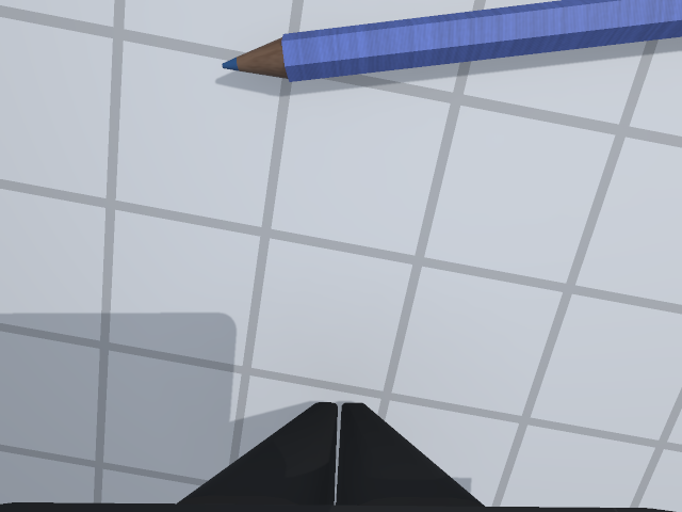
> what is distance of the pencil @ x=461, y=37 to the camera
Give it in inches. No need to be exact. Just the number.
3
> What distance is pixel x=248, y=11 from the camera at, in inches? No need to be exact. Just the number.
3
> Range to pixel x=648, y=324, in inches? No need to be exact. Just the number.
4
> How far is pixel x=228, y=65 from where the picture was taken, in inches? No need to be exact. Just the number.
3
> How far do you reckon pixel x=228, y=65 is from pixel x=478, y=4, in inches? No need to be exact. Just the number.
2
> depth from camera for pixel x=288, y=27
Give it in inches. No need to be exact. Just the number.
3
> Not the pixel distance, the real one: how far is pixel x=9, y=82 from the pencil @ x=461, y=37, in inches? No need to be exact. Just the number.
4
